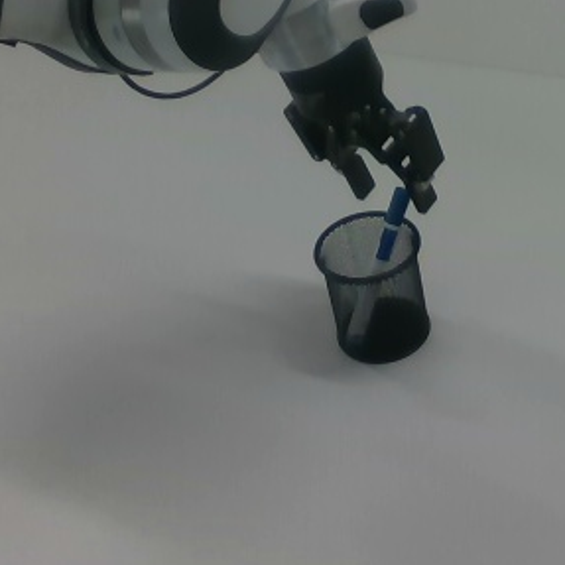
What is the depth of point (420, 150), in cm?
93.4
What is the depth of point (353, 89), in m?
0.92
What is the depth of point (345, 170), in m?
1.02
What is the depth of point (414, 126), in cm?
92.3
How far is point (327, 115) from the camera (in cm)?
92.4
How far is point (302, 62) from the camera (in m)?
0.89
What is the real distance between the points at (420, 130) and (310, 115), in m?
0.09
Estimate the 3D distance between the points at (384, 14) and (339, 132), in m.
0.13
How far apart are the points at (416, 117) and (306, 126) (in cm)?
12.4
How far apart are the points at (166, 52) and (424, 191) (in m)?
0.28
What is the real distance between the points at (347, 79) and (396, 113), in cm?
5.1
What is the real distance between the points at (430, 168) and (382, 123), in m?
0.05
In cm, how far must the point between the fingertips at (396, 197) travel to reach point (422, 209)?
4.1
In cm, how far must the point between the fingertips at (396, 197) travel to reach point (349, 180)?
4.3
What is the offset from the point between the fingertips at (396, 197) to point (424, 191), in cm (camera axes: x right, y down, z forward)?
2.3, -0.8, -4.7
